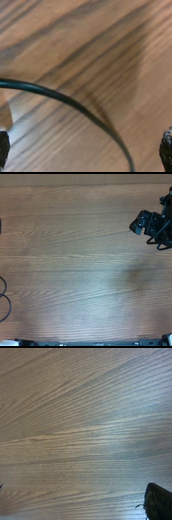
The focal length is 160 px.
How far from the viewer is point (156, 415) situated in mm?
324

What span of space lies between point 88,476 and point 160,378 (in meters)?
0.267

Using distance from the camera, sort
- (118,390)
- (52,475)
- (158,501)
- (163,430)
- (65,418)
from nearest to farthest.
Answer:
(158,501)
(163,430)
(118,390)
(65,418)
(52,475)

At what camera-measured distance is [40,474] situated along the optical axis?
44.3 cm

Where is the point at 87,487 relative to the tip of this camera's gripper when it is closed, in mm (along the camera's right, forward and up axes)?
(12, 300, -100)

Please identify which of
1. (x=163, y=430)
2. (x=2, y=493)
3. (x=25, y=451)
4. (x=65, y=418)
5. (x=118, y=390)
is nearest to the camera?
(x=163, y=430)

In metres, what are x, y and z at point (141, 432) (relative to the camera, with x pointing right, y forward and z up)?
(0.116, 0.337, 0.003)

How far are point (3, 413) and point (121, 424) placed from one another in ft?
1.199

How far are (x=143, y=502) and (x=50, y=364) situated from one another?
1.314 ft

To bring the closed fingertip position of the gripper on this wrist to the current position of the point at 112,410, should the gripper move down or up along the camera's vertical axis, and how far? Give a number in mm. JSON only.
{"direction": "up", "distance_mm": 87}

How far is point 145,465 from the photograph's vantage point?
0.341 metres

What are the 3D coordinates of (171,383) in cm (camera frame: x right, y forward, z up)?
(16.3, 30.9, 9.8)

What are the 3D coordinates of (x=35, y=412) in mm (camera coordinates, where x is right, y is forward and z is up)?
(-143, 428, 61)

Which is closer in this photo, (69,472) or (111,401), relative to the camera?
(111,401)

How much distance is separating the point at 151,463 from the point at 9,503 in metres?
0.466

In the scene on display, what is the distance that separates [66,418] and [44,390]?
0.335 feet

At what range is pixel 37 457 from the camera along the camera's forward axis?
0.441 metres

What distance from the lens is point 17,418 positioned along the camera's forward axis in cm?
45.3

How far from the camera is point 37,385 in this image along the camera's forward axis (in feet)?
1.366

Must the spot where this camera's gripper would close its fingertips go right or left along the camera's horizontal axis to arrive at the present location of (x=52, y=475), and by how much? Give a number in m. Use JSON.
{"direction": "left", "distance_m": 0.085}

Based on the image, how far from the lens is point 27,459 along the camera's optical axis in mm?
456

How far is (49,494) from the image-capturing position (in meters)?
0.440

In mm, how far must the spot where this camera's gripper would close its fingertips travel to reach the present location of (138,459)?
279

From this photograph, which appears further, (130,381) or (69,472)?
(69,472)

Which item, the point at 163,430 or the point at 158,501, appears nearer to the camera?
the point at 158,501

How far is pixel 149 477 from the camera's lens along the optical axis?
13.42 inches

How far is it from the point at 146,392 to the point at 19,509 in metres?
0.500
